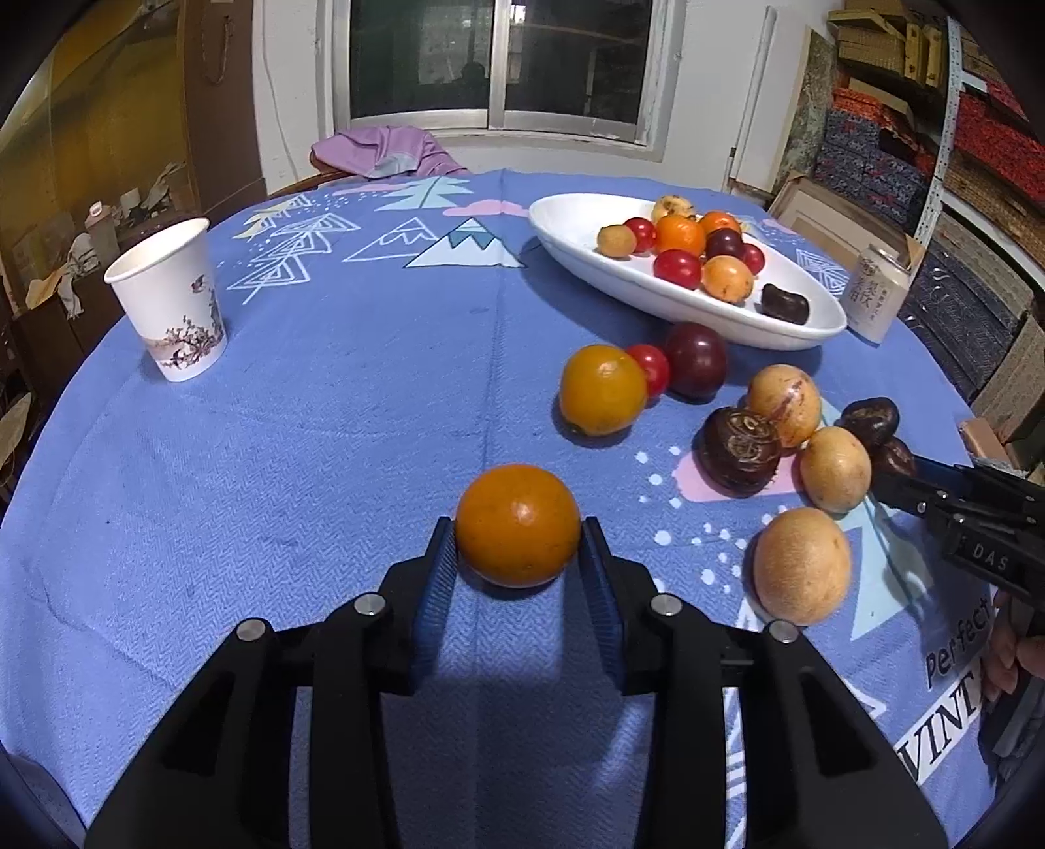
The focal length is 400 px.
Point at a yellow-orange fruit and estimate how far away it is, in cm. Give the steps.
Position in the image: (603, 398)
Edges: (570, 426), (631, 355)
Size in pixels = √((631 - 570)² + (426 - 355)²) = 94 px
Physical size ≈ 3.8 cm
Distance from the camera = focal length × physical size / size in pixels = 400 × 3.8 / 94 = 16.2 cm
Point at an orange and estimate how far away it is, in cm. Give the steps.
Position in the image: (518, 522)
Edges: (455, 526), (580, 526)
Size in pixels = 580 - 455 = 125 px
Physical size ≈ 3.5 cm
Distance from the camera = focal length × physical size / size in pixels = 400 × 3.5 / 125 = 11.2 cm
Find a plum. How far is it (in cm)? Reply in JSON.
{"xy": [696, 359], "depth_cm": 18.1}
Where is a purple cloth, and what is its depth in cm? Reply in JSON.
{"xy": [386, 153], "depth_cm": 81.3}
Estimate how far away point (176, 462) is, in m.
0.144
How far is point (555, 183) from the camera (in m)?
0.449
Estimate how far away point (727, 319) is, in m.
0.174
